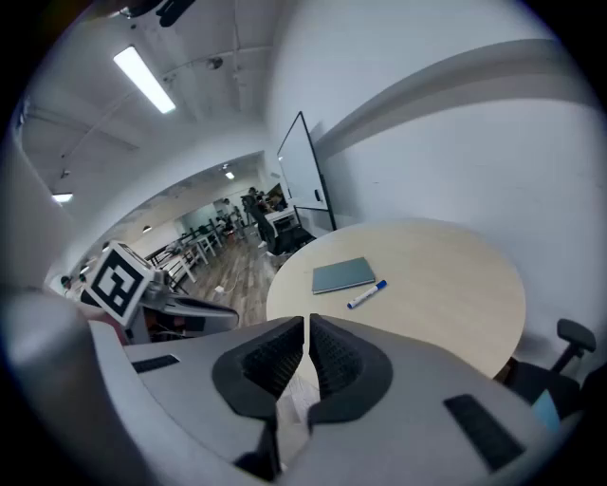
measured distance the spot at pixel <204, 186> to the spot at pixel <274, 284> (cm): 543.6
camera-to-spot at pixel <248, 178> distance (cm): 475.4
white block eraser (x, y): Not found
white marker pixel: <366, 293>
